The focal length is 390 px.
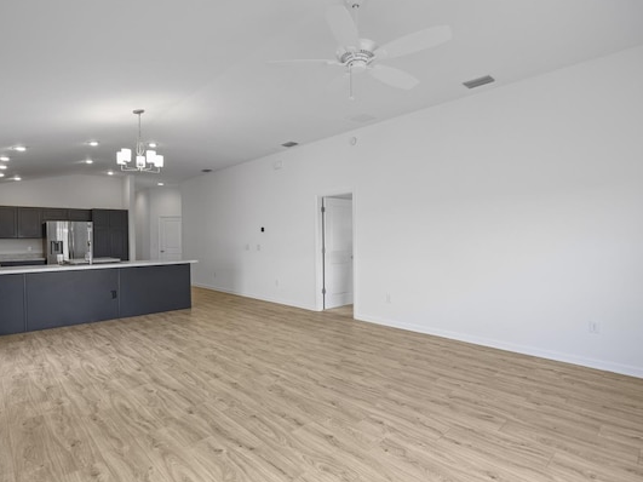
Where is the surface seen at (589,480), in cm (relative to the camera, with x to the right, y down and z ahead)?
(142, 127, 204)

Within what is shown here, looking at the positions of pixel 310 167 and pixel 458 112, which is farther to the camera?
pixel 310 167

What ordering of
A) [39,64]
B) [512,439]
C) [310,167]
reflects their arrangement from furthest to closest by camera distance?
[310,167] > [39,64] > [512,439]

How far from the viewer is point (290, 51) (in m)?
3.27

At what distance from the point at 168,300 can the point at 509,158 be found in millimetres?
5714

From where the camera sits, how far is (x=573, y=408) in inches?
113

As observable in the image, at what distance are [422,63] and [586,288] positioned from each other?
2712 mm

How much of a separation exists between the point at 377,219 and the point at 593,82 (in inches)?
115

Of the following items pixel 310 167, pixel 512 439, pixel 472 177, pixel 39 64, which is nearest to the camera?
pixel 512 439

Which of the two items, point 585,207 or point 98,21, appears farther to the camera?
point 585,207

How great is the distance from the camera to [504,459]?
7.33 feet

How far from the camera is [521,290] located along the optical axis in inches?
166

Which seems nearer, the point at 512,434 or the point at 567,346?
the point at 512,434

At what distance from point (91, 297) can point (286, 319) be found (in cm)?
301

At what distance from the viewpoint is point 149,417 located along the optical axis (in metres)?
2.78

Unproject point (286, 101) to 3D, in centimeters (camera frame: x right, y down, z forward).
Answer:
(-41, -164, 452)

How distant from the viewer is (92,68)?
3.18 m

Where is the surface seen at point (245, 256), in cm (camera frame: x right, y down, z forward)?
(-163, 32, 826)

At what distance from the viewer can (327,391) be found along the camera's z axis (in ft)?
10.6

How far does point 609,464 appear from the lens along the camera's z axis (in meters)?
2.19

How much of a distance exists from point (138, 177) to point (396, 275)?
7499mm

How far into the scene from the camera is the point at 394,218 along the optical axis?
5435mm

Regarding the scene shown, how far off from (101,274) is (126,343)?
71.3 inches
